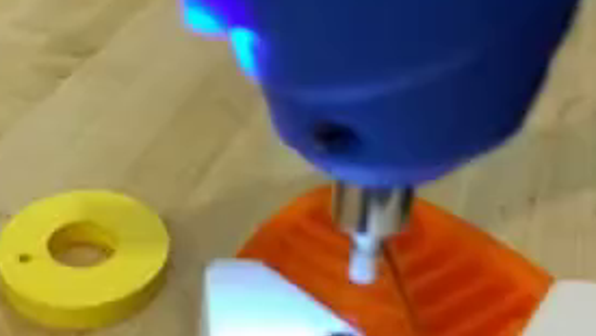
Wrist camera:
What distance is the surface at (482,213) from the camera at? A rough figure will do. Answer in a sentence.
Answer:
The estimated depth of the surface at (482,213) from the camera is 0.47 metres.
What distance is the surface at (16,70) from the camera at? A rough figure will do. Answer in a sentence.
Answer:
The estimated depth of the surface at (16,70) from the camera is 0.56 metres.
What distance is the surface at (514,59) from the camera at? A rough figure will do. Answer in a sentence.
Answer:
The estimated depth of the surface at (514,59) from the camera is 0.09 metres.
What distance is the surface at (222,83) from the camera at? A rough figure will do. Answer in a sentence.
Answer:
The estimated depth of the surface at (222,83) from the camera is 0.57 metres.
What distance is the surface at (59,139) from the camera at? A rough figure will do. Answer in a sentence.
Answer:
The estimated depth of the surface at (59,139) from the camera is 0.49 metres.
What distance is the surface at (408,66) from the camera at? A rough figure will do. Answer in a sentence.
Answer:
The estimated depth of the surface at (408,66) from the camera is 0.09 metres.
